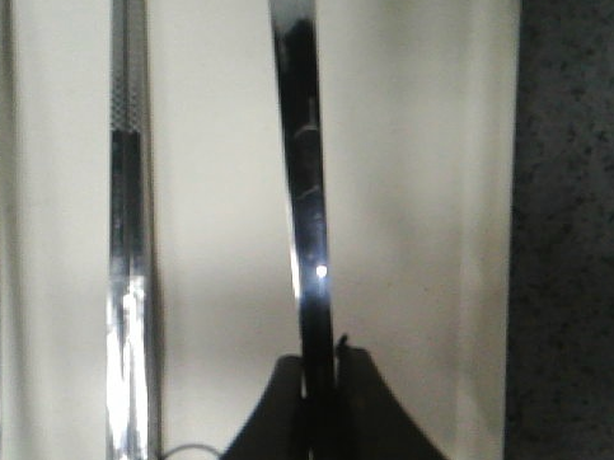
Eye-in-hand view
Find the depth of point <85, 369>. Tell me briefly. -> It's about 6.4 inches away.
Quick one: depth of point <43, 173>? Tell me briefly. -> Maybe 6.3 inches.
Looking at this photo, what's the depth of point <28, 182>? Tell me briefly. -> I'd say 6.3 inches.
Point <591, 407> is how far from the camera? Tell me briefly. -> 6.0 inches.
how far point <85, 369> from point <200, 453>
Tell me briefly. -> I get 1.4 inches.
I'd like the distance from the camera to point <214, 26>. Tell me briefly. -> It's about 6.1 inches away.
